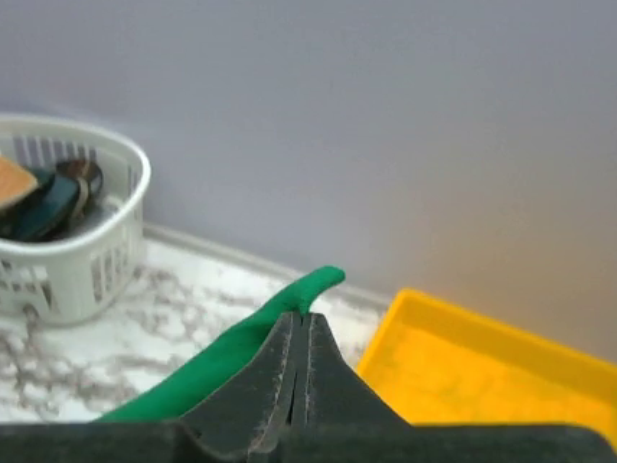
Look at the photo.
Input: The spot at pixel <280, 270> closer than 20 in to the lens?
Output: no
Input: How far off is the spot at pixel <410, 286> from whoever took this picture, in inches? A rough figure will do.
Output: 35
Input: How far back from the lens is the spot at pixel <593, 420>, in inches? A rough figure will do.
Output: 29
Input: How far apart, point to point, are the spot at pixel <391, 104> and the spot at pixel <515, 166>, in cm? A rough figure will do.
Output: 18
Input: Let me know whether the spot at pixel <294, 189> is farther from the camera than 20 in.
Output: yes
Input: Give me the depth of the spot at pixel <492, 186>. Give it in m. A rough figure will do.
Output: 0.76
